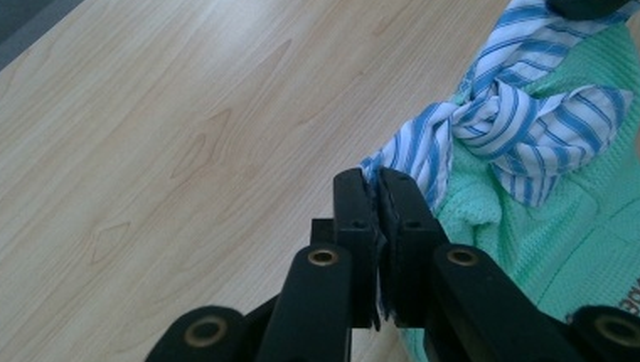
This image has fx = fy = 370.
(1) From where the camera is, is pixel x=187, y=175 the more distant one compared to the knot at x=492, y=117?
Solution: yes
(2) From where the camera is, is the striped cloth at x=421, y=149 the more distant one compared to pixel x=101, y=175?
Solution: no
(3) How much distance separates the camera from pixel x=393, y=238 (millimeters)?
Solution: The camera is 78 millimeters from pixel x=393, y=238.
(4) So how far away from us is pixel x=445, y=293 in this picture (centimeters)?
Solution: About 6.3 centimeters.
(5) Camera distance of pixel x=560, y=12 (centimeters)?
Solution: 10.0 centimeters.
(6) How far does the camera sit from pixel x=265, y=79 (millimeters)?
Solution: 264 millimeters from the camera.
